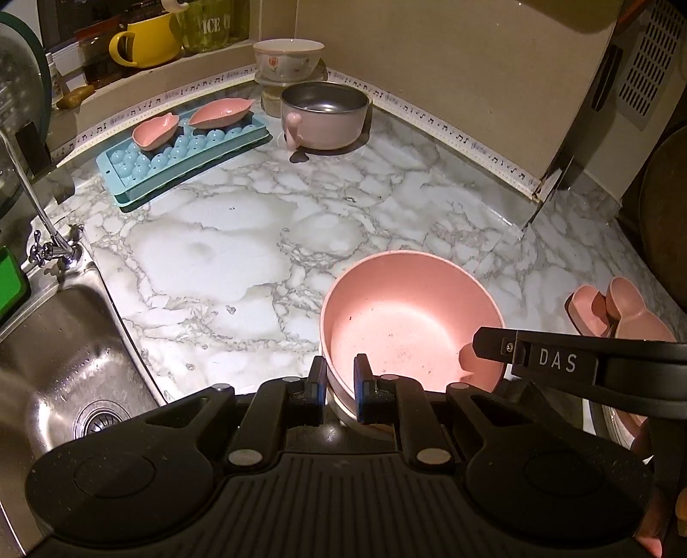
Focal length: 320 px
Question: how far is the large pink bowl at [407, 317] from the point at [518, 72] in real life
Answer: Approx. 31.9 cm

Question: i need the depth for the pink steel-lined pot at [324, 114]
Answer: Approx. 36.1 cm

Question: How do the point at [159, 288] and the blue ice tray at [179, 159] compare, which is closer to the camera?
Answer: The point at [159, 288]

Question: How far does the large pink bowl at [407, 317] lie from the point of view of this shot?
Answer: Approx. 22.4 cm

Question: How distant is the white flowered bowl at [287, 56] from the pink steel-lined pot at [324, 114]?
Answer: Approx. 13.3 cm

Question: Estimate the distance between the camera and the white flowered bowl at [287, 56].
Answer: Approx. 37.4 cm

